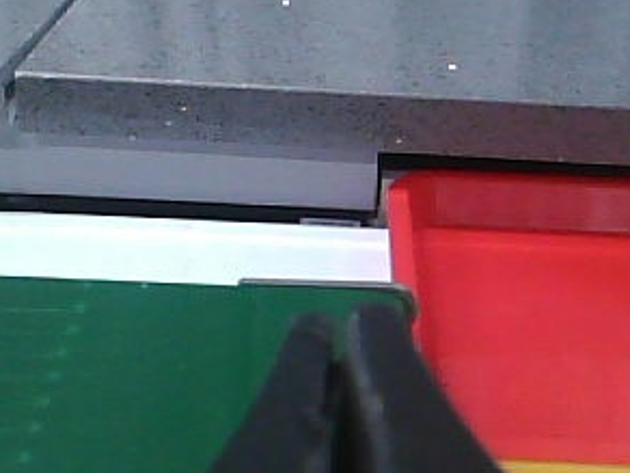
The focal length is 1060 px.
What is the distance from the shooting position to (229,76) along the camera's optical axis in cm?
63.2

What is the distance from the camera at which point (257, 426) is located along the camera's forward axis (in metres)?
0.090

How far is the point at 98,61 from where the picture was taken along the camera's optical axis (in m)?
0.643

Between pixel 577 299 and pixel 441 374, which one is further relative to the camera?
pixel 577 299

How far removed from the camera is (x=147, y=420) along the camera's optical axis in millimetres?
409

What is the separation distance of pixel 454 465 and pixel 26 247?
586mm

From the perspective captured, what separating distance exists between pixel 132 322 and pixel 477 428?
0.170 meters

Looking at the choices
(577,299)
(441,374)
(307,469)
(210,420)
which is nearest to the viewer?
(307,469)

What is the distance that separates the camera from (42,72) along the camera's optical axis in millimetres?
627

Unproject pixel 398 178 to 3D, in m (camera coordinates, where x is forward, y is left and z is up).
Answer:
(0.661, -0.052, 0.036)

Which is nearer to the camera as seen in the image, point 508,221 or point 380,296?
point 380,296

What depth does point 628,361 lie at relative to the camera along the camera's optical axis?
1.836 ft

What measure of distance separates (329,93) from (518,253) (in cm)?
15.1

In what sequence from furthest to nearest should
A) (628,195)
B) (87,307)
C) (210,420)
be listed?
1. (628,195)
2. (87,307)
3. (210,420)

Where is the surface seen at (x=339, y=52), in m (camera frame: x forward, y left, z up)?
(0.677, -0.016, 0.118)

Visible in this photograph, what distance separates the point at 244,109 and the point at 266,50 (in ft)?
0.205

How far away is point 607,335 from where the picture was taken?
1.897 ft

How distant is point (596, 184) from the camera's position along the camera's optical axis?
0.654 metres

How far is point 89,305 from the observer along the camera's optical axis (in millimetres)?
468

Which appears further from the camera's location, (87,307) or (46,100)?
(46,100)

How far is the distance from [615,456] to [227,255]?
0.879 ft

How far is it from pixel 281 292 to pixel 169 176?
0.212m

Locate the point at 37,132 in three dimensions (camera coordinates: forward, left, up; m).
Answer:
(0.643, 0.167, 0.063)
